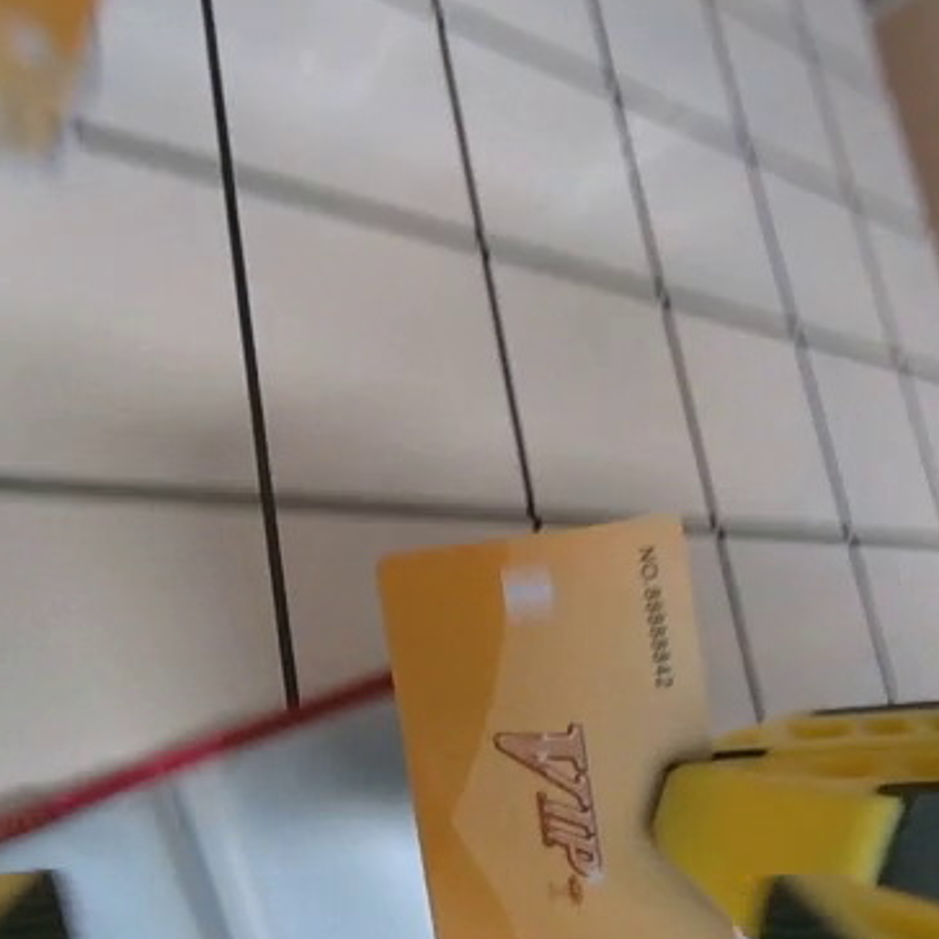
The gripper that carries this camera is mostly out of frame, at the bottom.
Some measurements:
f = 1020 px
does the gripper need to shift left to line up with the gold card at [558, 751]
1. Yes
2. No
2
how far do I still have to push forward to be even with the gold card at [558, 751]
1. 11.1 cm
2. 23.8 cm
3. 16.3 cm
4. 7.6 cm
4
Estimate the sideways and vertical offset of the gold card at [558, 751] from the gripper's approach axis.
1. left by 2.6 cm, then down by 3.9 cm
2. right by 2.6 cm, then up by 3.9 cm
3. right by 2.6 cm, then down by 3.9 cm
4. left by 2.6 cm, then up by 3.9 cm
3
